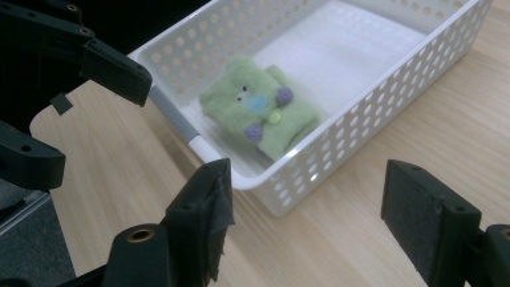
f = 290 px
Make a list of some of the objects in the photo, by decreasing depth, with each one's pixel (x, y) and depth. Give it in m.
white plastic basket: [361, 61], 0.322 m
green plush toy: [255, 105], 0.256 m

